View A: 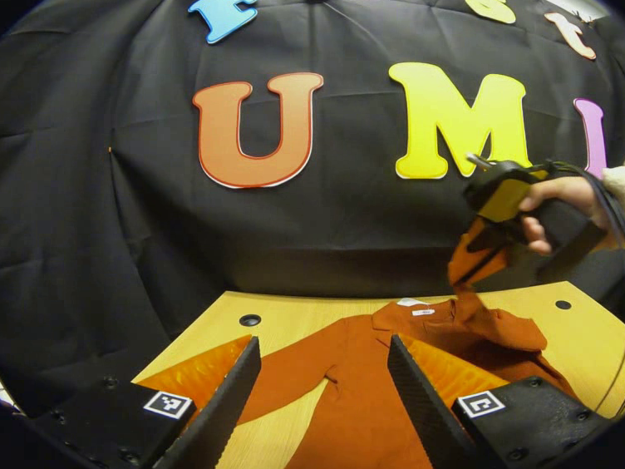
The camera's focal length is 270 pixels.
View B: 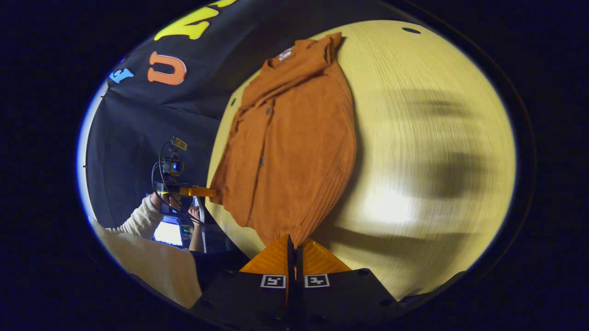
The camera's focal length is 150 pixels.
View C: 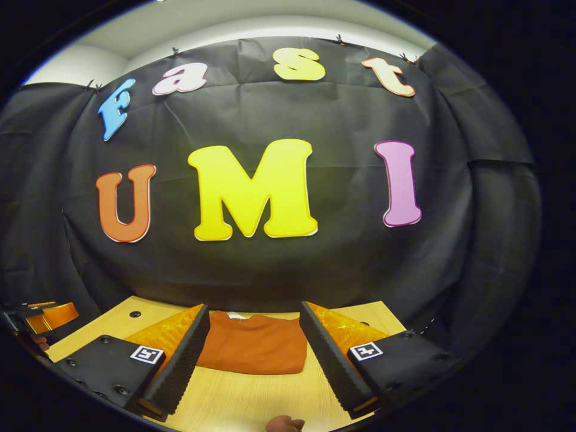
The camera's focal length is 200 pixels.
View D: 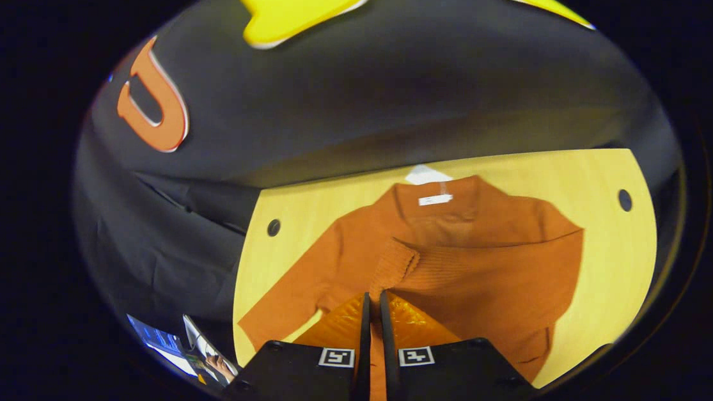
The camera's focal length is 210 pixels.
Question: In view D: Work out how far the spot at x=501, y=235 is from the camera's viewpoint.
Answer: 25.7 centimeters

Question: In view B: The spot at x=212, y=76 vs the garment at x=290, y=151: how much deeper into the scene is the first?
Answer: 25.2 centimeters

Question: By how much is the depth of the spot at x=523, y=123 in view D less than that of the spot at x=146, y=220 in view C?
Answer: 21.4 centimeters

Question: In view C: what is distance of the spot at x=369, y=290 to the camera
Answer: 51.2 centimeters

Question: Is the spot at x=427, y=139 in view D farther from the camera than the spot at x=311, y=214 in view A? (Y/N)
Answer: N

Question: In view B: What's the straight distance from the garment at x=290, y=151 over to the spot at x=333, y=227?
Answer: 13.5 centimeters

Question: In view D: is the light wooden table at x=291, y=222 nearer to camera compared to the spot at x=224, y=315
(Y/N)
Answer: Y

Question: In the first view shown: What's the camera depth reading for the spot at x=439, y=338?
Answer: 45.4 centimeters

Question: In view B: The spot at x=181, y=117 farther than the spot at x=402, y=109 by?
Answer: 51.1 centimeters

